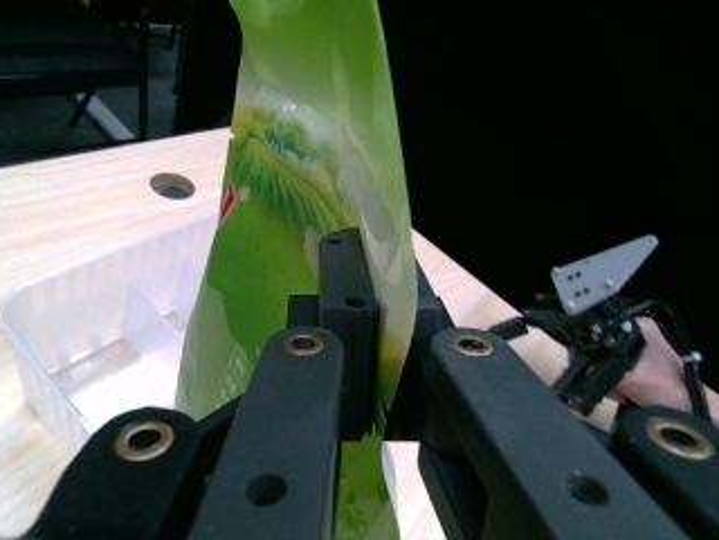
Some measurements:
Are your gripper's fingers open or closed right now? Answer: They are closed on the green bag, pinching it between them.
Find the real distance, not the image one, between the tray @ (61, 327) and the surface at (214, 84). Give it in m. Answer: 1.165 m.
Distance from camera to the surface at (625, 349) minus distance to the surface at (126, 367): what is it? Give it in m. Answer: 0.065 m.
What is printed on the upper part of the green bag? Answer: It has a picture of green, leafy-looking scenery with curving rows.
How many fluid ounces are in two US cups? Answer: 16 fluid ounces
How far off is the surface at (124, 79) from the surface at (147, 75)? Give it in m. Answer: 0.058 m.
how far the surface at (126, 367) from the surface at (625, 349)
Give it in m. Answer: 0.406 m.
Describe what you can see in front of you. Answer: A shiny green bag is held upright between black gripper fingers, above a light wood-look table. A clear plastic container with dividers sits on the left, and on the right a hand is near a black device with a grey metal plate. The background is mostly dark, with what looks like part of a chair at the upper left.
